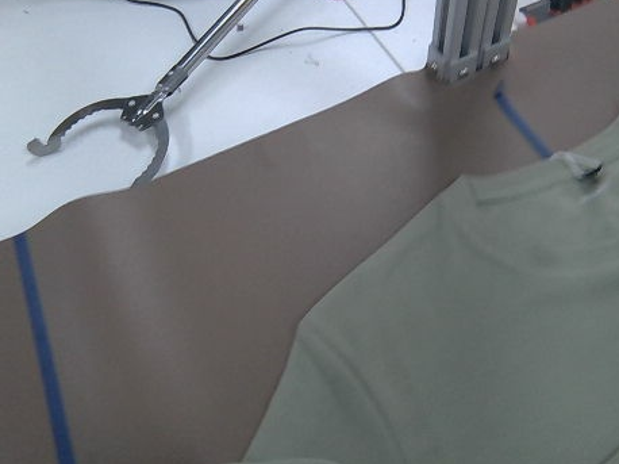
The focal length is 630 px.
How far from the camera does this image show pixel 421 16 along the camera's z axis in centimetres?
72.5

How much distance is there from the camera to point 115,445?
0.383 m

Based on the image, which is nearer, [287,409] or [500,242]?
[287,409]

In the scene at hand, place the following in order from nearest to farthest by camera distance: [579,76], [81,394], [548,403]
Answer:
[548,403]
[81,394]
[579,76]

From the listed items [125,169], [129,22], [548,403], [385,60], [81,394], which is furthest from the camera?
[129,22]

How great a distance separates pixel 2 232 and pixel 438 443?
468 millimetres

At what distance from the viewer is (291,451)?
1.207ft

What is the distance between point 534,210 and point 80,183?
17.35 inches

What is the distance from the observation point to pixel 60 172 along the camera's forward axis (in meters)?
0.653

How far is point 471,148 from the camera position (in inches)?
18.70

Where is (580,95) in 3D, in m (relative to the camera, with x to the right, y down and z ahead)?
(0.215, -0.108, 0.491)

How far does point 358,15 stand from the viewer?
73.9 cm

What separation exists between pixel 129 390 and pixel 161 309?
58 millimetres

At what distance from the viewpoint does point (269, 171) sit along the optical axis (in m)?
0.485

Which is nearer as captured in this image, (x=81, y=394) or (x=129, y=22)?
(x=81, y=394)

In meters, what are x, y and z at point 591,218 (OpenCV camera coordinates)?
(0.194, -0.009, 0.428)

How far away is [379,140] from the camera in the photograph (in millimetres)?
490

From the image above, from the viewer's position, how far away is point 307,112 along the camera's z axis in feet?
2.156

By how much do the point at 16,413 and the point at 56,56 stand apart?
1.637 ft

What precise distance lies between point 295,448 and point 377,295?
0.110 metres

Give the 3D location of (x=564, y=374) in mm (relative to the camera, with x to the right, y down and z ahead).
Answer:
(151, 84, 371)

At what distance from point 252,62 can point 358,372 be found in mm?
438
